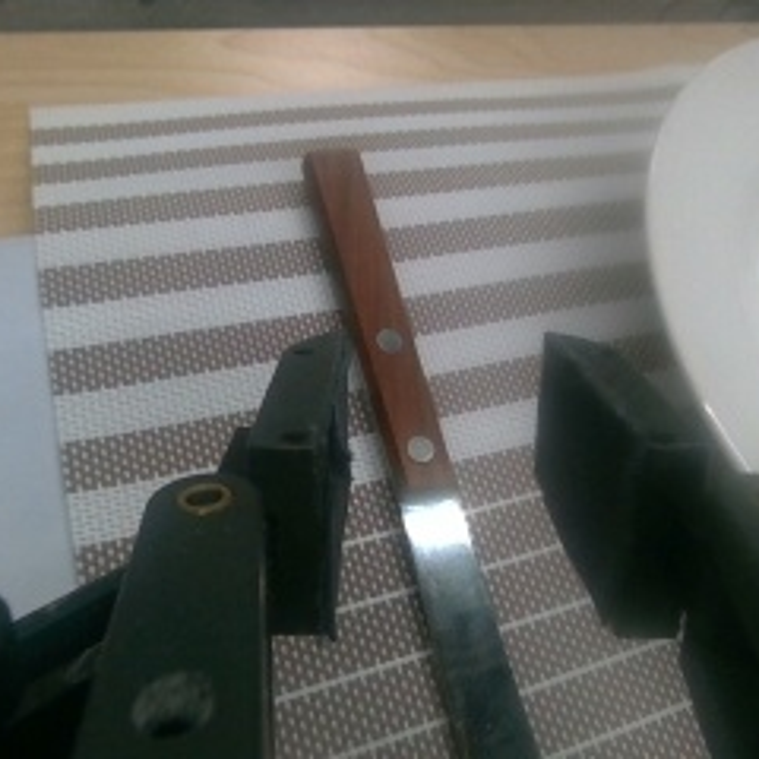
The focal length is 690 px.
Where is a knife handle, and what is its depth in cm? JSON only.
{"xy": [333, 166], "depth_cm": 18.5}
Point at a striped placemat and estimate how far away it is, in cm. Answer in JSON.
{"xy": [188, 286], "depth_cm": 16.8}
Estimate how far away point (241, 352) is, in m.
0.162
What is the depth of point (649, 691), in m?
0.142
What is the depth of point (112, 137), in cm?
20.2
